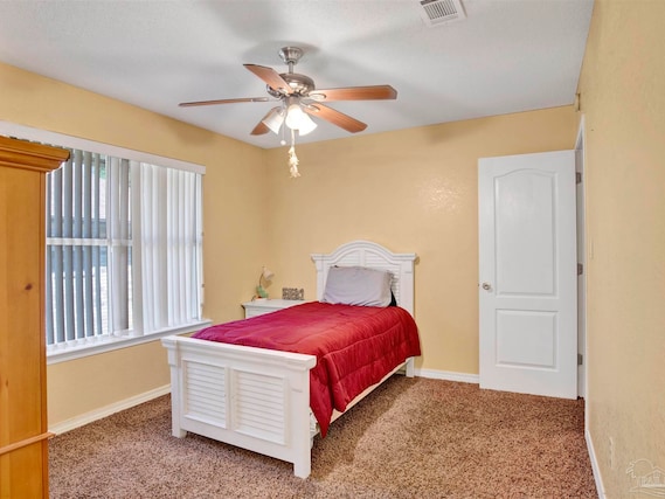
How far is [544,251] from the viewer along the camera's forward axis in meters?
3.60

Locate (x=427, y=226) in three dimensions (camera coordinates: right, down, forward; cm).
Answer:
(92, -23, 421)

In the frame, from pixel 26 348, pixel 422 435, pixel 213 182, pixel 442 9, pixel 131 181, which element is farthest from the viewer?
pixel 213 182

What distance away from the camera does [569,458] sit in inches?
99.0

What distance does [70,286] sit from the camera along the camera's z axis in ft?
9.75

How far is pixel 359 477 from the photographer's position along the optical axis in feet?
7.58

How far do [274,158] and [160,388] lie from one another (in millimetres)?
2788

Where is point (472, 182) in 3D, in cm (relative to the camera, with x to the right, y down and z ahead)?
(129, -61, 401)

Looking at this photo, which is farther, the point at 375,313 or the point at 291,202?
the point at 291,202

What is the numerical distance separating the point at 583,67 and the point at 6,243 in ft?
10.4

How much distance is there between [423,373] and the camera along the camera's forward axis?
13.7 feet

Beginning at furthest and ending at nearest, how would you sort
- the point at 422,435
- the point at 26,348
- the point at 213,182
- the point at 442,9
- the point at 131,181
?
the point at 213,182
the point at 131,181
the point at 422,435
the point at 442,9
the point at 26,348

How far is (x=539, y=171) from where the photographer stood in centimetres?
361

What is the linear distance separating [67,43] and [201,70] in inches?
30.2

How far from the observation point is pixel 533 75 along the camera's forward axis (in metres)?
3.04

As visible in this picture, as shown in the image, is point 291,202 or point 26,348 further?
point 291,202

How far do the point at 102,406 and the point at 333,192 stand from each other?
9.62ft

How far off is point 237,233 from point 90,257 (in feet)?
5.55

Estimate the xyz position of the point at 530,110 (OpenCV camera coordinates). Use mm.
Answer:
(1707, -1205, 3786)

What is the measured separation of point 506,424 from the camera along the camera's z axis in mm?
2996

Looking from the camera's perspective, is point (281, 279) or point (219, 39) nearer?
point (219, 39)

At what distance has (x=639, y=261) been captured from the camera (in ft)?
4.25

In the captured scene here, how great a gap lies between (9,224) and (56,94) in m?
2.59
